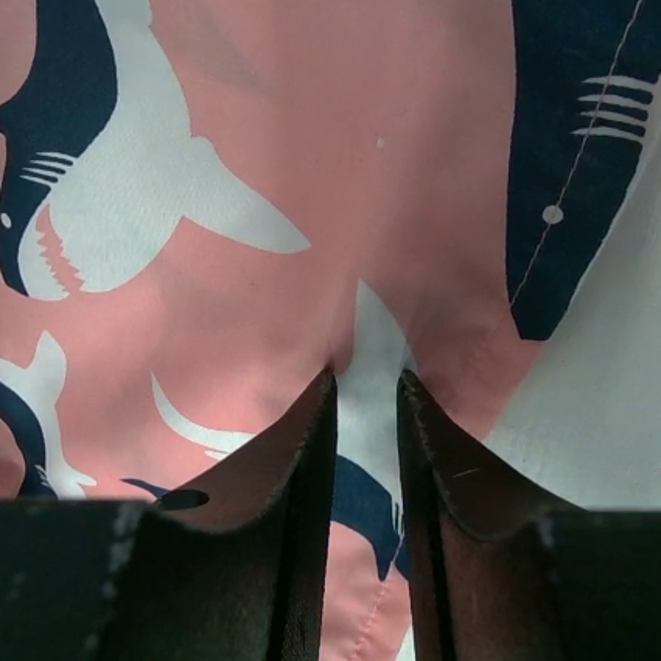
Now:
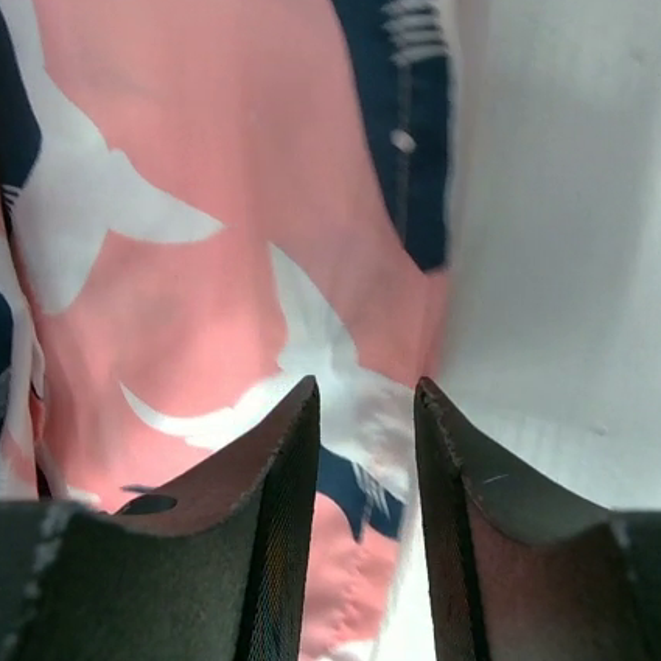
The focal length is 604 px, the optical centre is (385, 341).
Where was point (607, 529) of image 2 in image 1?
on the gripper
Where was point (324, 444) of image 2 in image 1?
hidden
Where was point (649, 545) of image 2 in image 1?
on the gripper
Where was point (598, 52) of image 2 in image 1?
out of view
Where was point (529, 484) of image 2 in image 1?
on the gripper
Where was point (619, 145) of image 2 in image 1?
out of view
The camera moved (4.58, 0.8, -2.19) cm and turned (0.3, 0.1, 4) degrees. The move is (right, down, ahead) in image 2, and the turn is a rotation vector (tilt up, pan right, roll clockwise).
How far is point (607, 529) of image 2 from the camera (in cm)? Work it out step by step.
Match in image 1: it moves with the camera, so can't triangulate
Estimated depth ≈ 3.5 cm
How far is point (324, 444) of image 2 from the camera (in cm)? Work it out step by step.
Match in image 1: hidden, so can't triangulate
Estimated depth ≈ 16.0 cm
